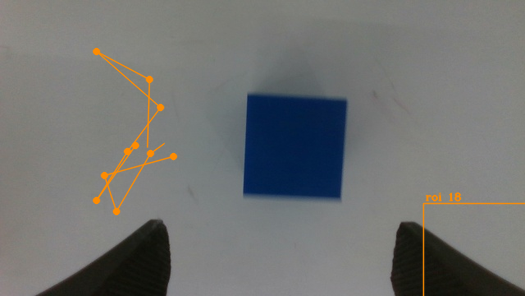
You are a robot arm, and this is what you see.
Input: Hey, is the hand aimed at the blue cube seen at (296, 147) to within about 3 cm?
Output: Yes.
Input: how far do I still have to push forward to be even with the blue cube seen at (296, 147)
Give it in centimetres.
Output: The blue cube seen at (296, 147) is 7.5 cm ahead.
